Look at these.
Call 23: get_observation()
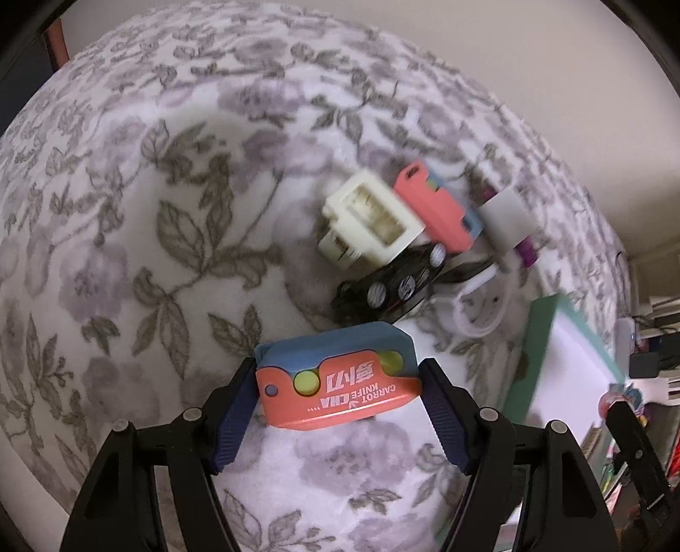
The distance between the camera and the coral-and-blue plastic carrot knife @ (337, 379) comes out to 10.2 cm.
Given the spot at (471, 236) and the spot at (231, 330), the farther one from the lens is the spot at (471, 236).
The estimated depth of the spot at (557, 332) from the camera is 19.2 cm.
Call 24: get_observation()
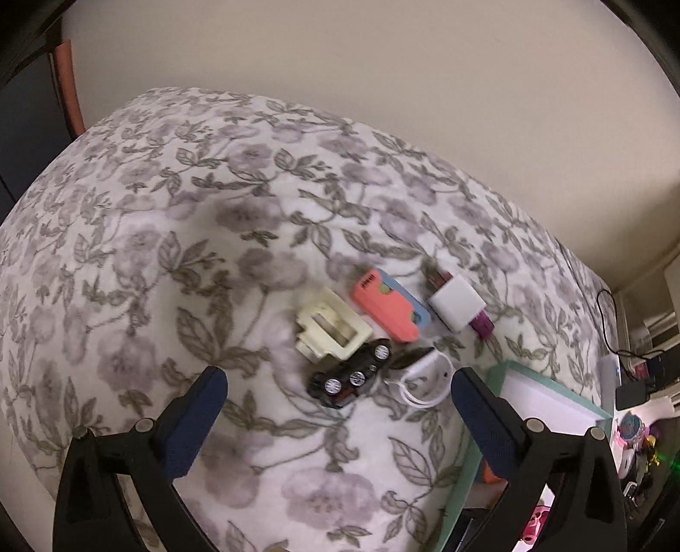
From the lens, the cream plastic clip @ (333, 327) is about 20.0 cm away.
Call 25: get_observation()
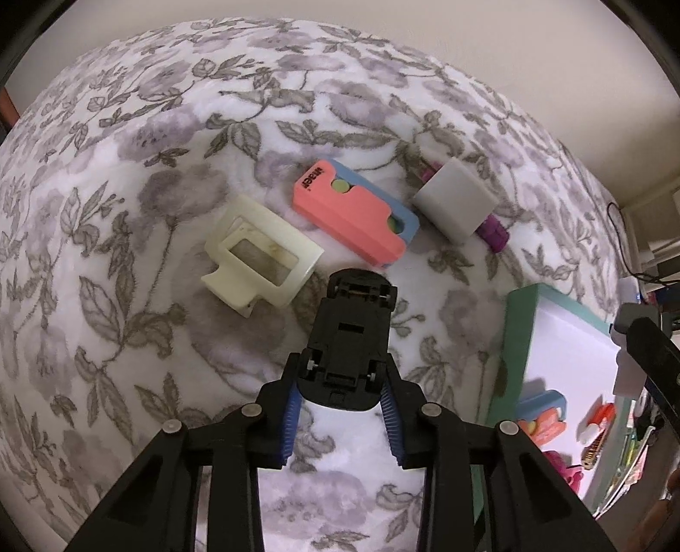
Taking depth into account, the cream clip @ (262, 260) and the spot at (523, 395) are 20.3 cm apart.
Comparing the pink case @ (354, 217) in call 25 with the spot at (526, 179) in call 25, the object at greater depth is the spot at (526, 179) in call 25.
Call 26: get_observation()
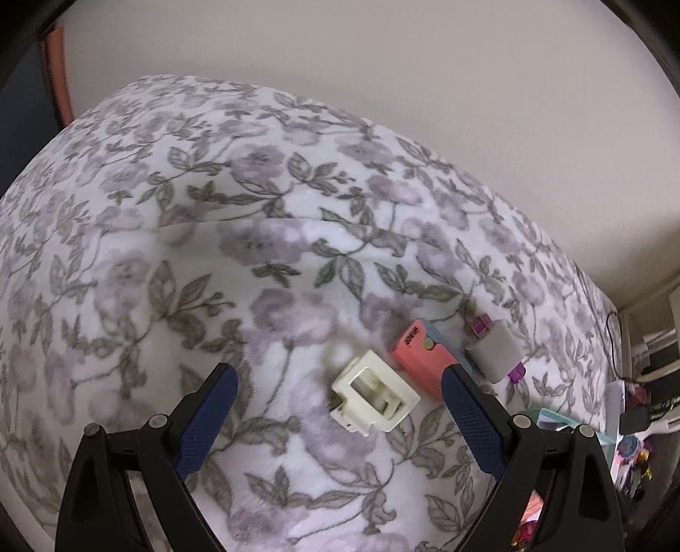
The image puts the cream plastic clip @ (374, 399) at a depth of 16.2 cm.
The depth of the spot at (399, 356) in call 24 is 22.1 cm.
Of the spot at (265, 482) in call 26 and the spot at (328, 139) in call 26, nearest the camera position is the spot at (265, 482) in call 26.
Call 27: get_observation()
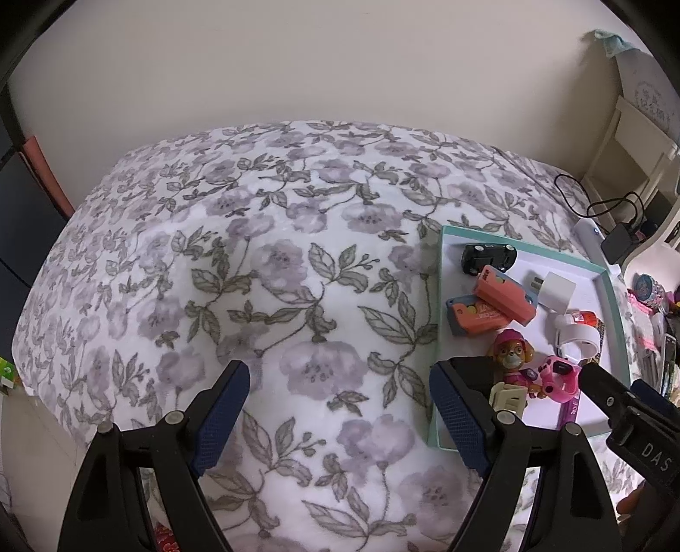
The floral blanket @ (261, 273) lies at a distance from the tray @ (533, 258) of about 34.1 cm.
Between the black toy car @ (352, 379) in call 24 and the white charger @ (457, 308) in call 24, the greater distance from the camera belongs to the white charger.
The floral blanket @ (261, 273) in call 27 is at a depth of 28.9 cm.
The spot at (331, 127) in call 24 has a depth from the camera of 38.4 cm.
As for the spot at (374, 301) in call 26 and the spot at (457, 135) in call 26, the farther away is the spot at (457, 135) in call 26.
